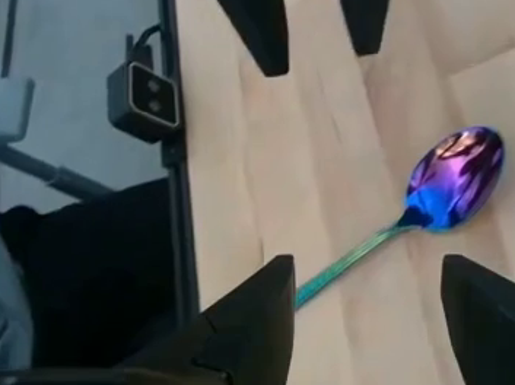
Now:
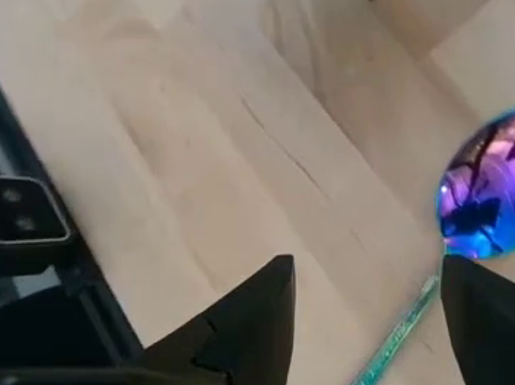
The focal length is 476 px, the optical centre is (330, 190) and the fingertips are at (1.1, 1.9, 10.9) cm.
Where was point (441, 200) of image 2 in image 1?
[409, 178]
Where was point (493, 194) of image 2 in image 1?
[436, 183]
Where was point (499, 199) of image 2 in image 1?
[438, 187]
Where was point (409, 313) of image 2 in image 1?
[360, 249]
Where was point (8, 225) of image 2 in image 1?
[144, 101]
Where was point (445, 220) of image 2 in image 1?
[405, 192]
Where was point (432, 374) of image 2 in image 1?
[359, 296]
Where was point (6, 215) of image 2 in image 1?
[146, 95]
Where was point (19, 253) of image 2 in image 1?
[145, 122]
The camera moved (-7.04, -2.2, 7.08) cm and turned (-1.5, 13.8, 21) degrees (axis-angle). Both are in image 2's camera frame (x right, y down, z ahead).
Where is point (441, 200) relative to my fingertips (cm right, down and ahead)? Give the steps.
In image 1: (409, 178)
Lens distortion: small
With the camera's turn undone = (409, 178) rotated by (1.5, -13.8, -21) degrees = (284, 159)
Disparity in x = 284 - 441 = -157 px
Pixels from centre = 284 - 330 = -46 px
Depth = (focal length * move right - pixels from centre * move ahead) / disparity = (476 * (-7.04) - (-46) * 7.08) / (-157) = (-3351.04 - (-325.68)) / (-157) = -3025.36 / (-157) = 19.3 cm
Right of the camera = (x - centre x) * depth / focal length = (441 - 330) * 19.3 / 476 = 4.5 cm
Down from the camera = (y - centre y) * depth / focal length = (200 - 190) * 19.3 / 476 = 0.4 cm
From the fingertips = (right, down, depth) - fingertips = (4.5, 0.4, 19.3) - (1.1, 1.9, 10.9) = (3.4, -1.5, 8.4) cm
If I closed now, would that point be between the fingertips? no
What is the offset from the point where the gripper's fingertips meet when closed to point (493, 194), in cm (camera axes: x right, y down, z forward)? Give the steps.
In image 1: (436, 183)
Lens distortion: small
With the camera's turn undone = (436, 183) rotated by (1.5, -13.8, -21) degrees = (311, 155)
Disparity in x = 311 - 493 = -182 px
Pixels from centre = 311 - 330 = -19 px
Depth = (focal length * move right - pixels from centre * move ahead) / disparity = (476 * (-7.04) - (-19) * 7.08) / (-182) = (-3351.04 - (-134.52)) / (-182) = -3216.52 / (-182) = 17.7 cm
Right of the camera = (x - centre x) * depth / focal length = (493 - 330) * 17.7 / 476 = 6.1 cm
Down from the camera = (y - centre y) * depth / focal length = (194 - 190) * 17.7 / 476 = 0.1 cm
From the fingertips = (right, down, depth) - fingertips = (6.1, 0.1, 17.7) - (1.1, 1.9, 10.9) = (5.0, -1.8, 6.8) cm
If I closed now, would that point be between the fingertips? no
